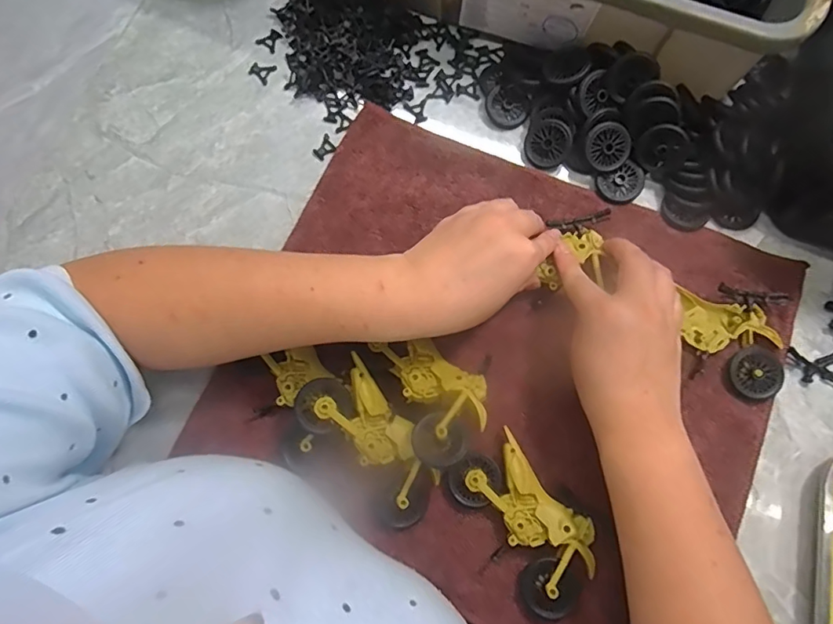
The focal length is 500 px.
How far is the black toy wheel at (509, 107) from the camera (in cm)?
43.4
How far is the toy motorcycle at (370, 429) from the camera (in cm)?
35.2
